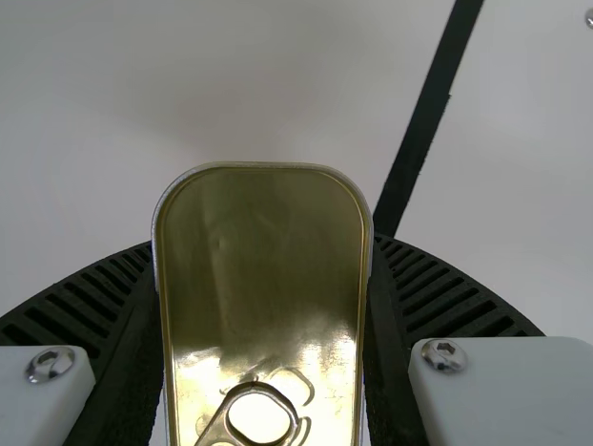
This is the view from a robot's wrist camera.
The spot at (x=224, y=363) or the spot at (x=553, y=283): which one is farther away from the camera?
Answer:
That would be the spot at (x=553, y=283).
The spot at (x=312, y=148) or the spot at (x=168, y=307): which one is farther away from the camera?
Answer:
That would be the spot at (x=312, y=148).
The spot at (x=398, y=200) or the spot at (x=347, y=251): which one is farther away from the camera?
Answer:
That would be the spot at (x=398, y=200).
Say how far the spot at (x=312, y=148) is from the spot at (x=224, y=363). Use cm.
Answer:
Around 15.3 centimetres.
